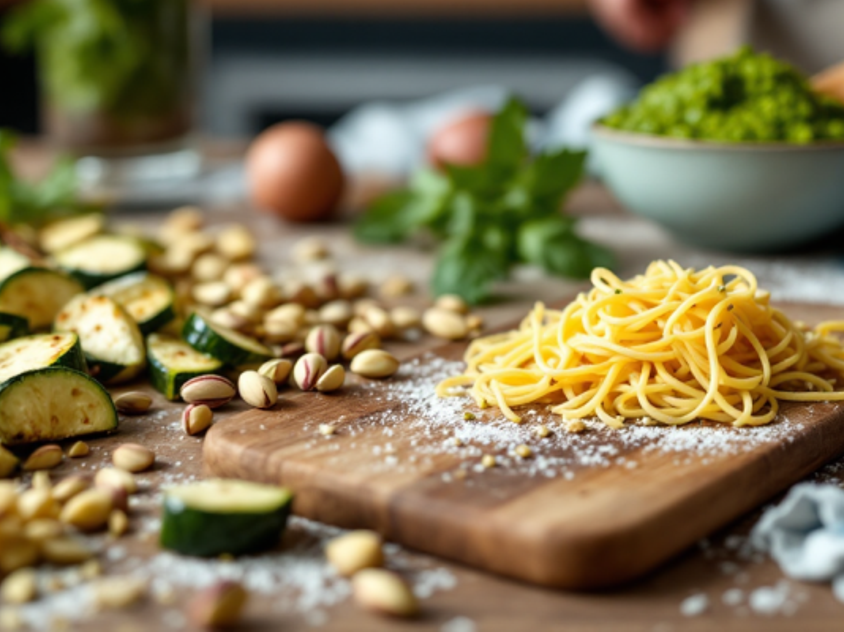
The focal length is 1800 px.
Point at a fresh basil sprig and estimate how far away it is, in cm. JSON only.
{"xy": [490, 212], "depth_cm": 88.2}
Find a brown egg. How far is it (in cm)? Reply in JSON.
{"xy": [293, 173], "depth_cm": 97.2}
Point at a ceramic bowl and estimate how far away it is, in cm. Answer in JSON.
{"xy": [749, 184], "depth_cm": 84.8}
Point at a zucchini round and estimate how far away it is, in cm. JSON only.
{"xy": [48, 406], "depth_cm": 67.3}
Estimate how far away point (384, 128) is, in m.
1.172
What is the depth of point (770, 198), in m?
0.853
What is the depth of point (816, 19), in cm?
114.8
